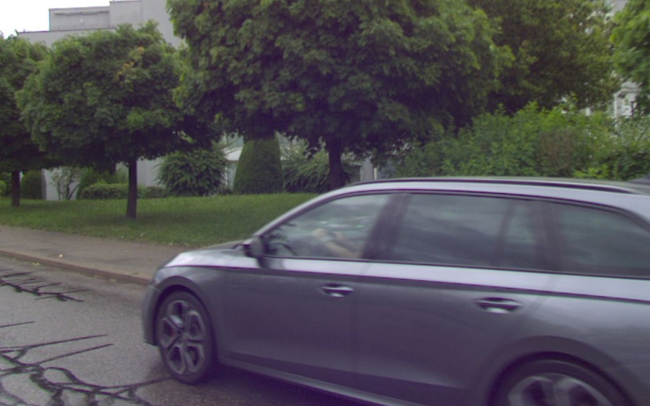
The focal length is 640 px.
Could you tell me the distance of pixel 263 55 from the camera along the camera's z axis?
31.1ft

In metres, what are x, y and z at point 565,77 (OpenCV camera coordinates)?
(4.76, -2.44, 12.87)

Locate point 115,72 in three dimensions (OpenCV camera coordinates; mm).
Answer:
(-4604, -2786, 13791)

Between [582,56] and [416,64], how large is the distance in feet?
16.1

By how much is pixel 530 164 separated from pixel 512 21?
4.36 m

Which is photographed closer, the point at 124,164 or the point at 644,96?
the point at 644,96

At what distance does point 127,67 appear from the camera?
14.0m

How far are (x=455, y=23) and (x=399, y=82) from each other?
125cm

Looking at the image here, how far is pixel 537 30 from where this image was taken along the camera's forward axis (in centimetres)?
1221

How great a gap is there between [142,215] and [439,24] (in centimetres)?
1241

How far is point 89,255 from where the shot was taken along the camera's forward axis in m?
11.8

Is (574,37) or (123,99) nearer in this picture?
(574,37)

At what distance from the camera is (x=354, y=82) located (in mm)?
9003

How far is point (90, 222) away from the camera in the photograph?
16.9m

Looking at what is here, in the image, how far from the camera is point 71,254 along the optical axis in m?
12.0

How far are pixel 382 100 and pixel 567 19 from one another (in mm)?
5253

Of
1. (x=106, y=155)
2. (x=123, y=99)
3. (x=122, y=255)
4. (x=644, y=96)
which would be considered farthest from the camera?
(x=106, y=155)

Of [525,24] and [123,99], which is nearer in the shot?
[525,24]

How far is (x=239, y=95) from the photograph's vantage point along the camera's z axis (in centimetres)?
1025

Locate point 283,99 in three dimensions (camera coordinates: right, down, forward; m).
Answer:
(-0.61, -1.48, 9.28)

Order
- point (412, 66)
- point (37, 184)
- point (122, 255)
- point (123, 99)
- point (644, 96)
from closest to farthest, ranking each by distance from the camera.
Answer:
1. point (644, 96)
2. point (412, 66)
3. point (122, 255)
4. point (123, 99)
5. point (37, 184)

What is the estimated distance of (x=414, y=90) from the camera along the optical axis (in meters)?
9.34

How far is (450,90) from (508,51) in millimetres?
1657
